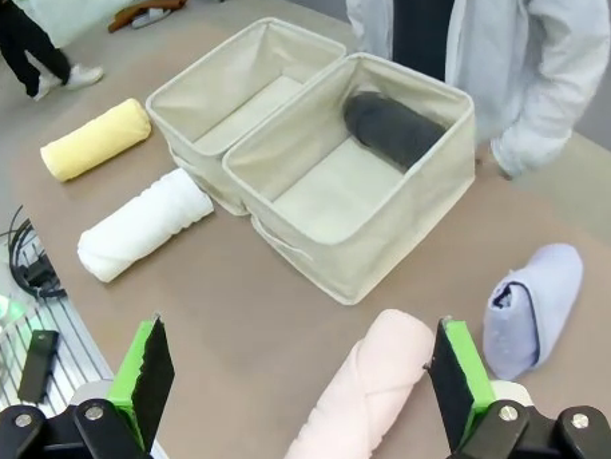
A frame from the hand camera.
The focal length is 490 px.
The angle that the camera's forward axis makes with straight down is 35 deg.
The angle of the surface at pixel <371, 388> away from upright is 82 deg.
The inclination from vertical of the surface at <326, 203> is 89 deg.
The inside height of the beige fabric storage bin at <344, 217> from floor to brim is 13.9 centimeters.
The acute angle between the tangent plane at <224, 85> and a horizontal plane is 86 deg.
